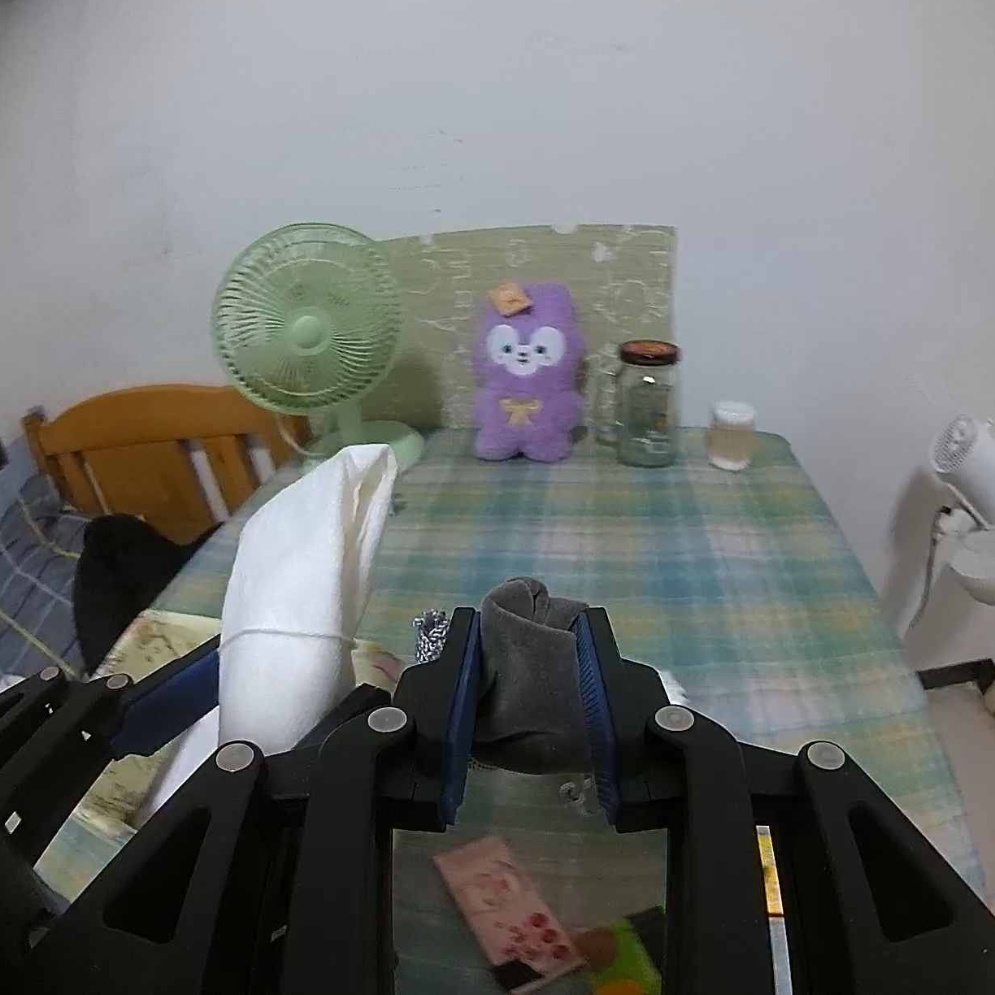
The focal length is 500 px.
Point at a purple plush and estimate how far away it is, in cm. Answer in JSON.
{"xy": [529, 406], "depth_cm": 58.8}
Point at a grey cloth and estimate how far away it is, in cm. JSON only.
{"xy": [529, 710], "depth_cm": 11.1}
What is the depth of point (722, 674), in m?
0.329
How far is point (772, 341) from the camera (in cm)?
60.3
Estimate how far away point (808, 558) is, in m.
0.425
